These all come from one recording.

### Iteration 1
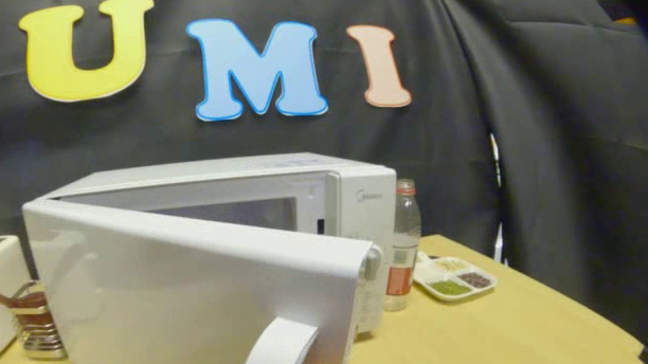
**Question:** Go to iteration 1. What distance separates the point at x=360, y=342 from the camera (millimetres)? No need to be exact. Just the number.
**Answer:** 457

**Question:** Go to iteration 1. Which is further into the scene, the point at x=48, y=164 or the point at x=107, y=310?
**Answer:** point at x=48, y=164


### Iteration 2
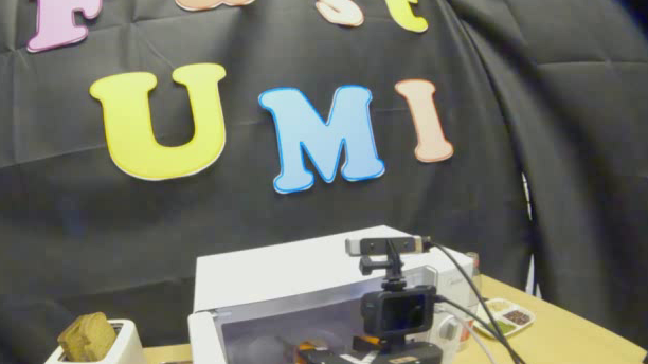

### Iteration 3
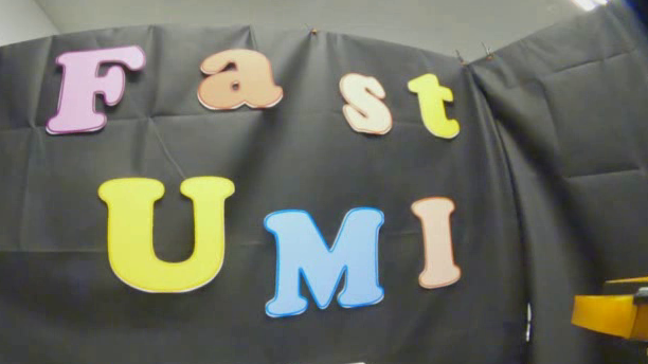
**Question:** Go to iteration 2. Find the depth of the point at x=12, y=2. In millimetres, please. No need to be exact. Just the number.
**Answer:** 582

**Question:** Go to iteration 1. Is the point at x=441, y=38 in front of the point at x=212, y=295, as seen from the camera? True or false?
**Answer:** False

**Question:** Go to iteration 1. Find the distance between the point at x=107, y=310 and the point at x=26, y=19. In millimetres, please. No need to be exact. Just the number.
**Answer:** 892

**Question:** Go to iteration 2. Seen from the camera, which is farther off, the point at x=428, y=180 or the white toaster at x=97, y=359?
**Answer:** point at x=428, y=180

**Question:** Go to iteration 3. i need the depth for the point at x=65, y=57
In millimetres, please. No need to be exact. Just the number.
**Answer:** 812

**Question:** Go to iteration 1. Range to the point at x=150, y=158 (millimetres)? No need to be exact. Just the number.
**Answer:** 720

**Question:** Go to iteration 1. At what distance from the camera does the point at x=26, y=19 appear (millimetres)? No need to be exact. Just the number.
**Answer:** 526

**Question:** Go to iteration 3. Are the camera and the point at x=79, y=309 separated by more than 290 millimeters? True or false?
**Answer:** True

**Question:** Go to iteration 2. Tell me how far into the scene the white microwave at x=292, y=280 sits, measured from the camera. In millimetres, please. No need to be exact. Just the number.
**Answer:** 487

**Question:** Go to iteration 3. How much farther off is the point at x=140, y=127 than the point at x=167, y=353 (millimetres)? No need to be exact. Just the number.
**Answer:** 185

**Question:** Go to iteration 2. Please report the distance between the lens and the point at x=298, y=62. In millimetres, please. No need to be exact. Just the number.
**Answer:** 979

